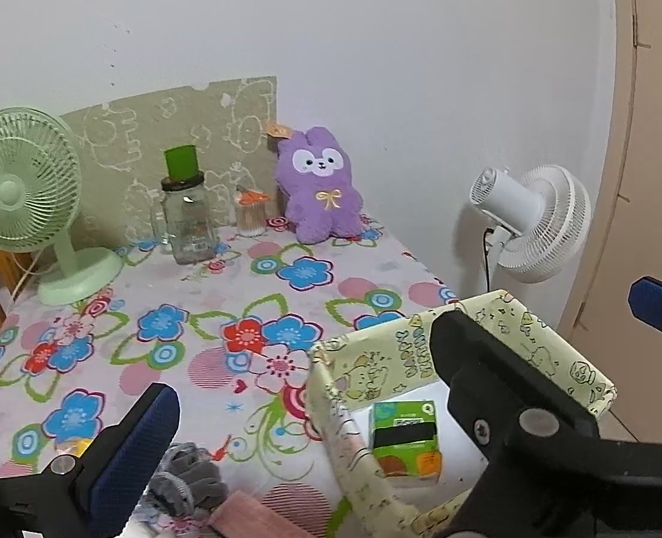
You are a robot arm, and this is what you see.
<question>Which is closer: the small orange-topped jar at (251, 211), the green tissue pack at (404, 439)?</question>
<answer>the green tissue pack</answer>
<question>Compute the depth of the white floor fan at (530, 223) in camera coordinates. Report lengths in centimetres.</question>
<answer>approx. 72.9cm</answer>
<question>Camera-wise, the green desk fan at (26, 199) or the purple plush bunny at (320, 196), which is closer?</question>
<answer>the green desk fan</answer>
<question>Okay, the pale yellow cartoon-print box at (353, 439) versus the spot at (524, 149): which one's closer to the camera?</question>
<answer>the pale yellow cartoon-print box at (353, 439)</answer>
